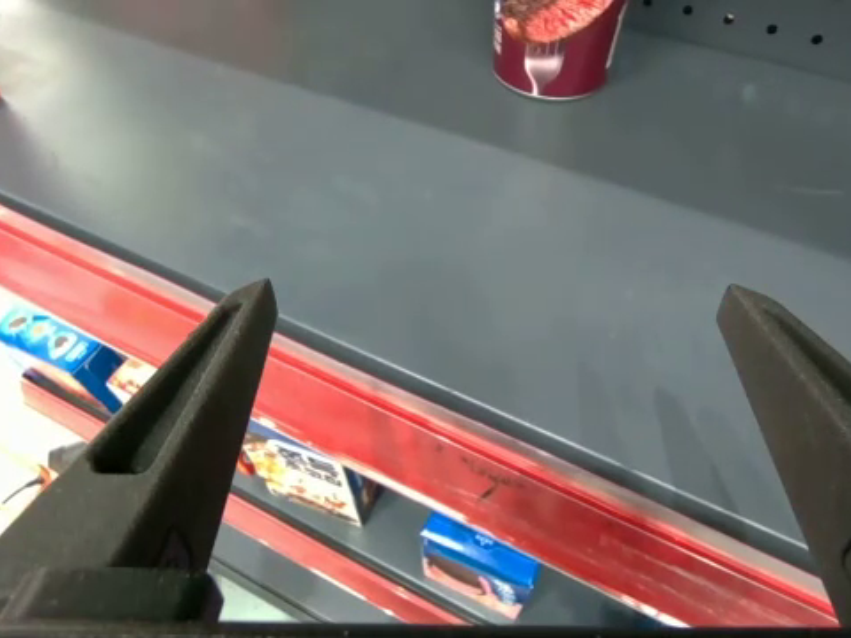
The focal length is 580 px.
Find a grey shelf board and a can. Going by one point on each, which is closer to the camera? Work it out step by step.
Grey shelf board: pixel (500, 240), depth ~ 27.6 cm
Can: pixel (555, 34), depth ~ 31.4 cm
Compare the depths: 27.6 < 31.4
Closer: grey shelf board
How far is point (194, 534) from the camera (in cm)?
8.5
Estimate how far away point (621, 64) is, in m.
0.363
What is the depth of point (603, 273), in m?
0.266
